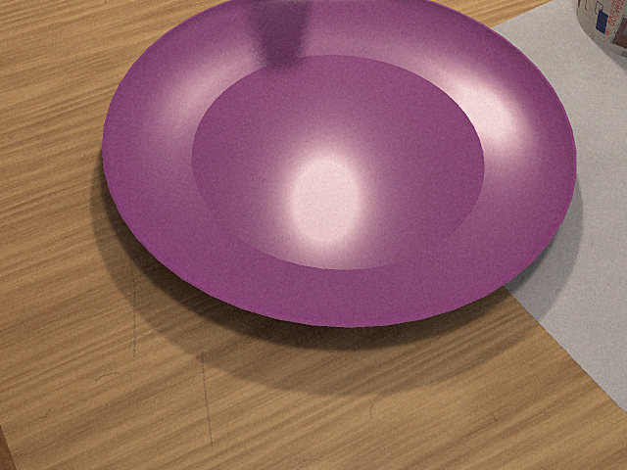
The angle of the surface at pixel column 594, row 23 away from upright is 7°.
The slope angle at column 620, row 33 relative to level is 84°.
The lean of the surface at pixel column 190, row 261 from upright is 66°.
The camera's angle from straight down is 38°.
